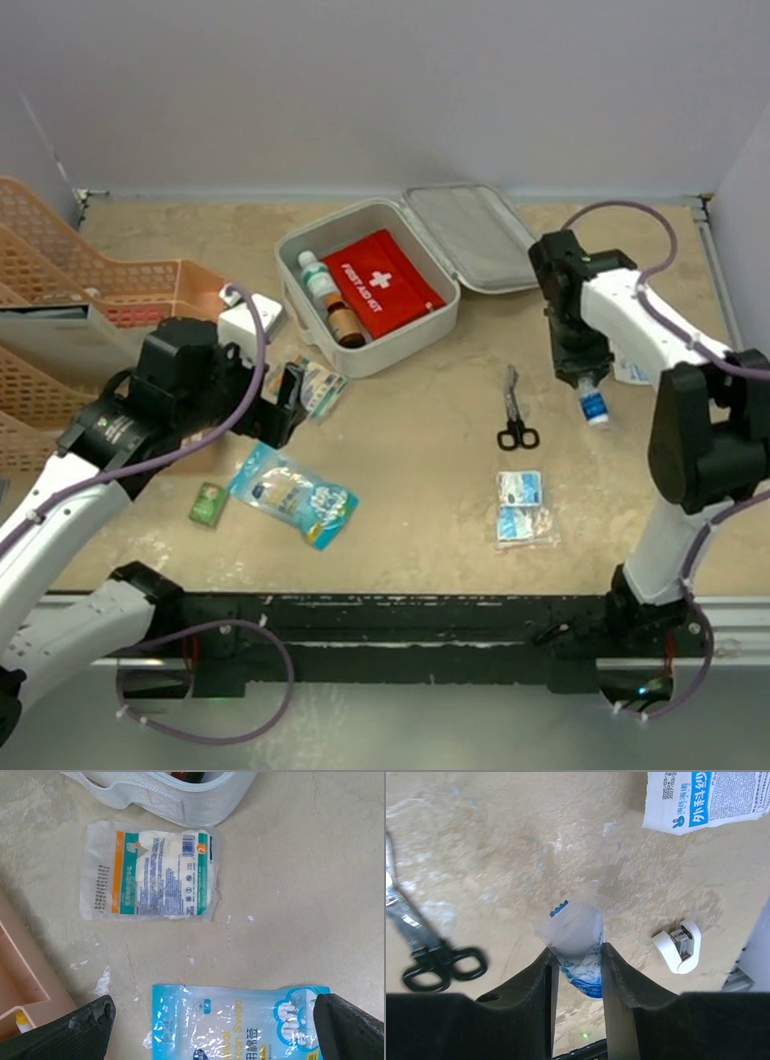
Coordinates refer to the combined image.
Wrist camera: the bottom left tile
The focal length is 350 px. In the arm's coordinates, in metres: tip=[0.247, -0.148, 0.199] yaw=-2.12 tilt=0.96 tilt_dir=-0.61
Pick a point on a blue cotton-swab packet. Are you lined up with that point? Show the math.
Blue cotton-swab packet: at (238, 1033)
Where the gripper would land if lowered straight down: (214, 994)
Gap right in the picture: about 0.024 m
Gap up in the picture: about -0.035 m
Picture right, in the arm's axes = (cos(yaw), sin(yaw)) = (cos(-2.12), sin(-2.12)) = (-0.522, -0.853)
Picture up, in the arm's axes = (-sin(yaw), cos(yaw)) = (0.853, -0.522)
Move = gap right * picture right + gap up * picture up = 0.024 * (-0.522, -0.853) + (-0.035) * (0.853, -0.522) = (-0.042, -0.002) m
New position = tip + move = (0.247, -0.148) + (-0.042, -0.002) = (0.205, -0.150) m
Length of the move = sqrt((-0.042)^2 + (-0.002)^2) = 0.042 m
Lined up (within 0.02 m)? 0.042 >= 0.02, so no
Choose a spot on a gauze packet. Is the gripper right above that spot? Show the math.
Gauze packet: at (149, 870)
Where the gripper would land if lowered straight down: (214, 994)
Gap right in the picture: about -0.063 m
Gap up in the picture: about 0.117 m
Picture right, in the arm's axes = (cos(yaw), sin(yaw)) = (cos(-2.12), sin(-2.12)) = (-0.522, -0.853)
Picture up, in the arm's axes = (-sin(yaw), cos(yaw)) = (0.853, -0.522)
Move = gap right * picture right + gap up * picture up = -0.063 * (-0.522, -0.853) + 0.117 * (0.853, -0.522) = (0.133, -0.007) m
New position = tip + move = (0.247, -0.148) + (0.133, -0.007) = (0.380, -0.155) m
Length of the move = sqrt(0.133^2 + (-0.007)^2) = 0.133 m
Lined up (within 0.02 m)? 0.133 >= 0.02, so no
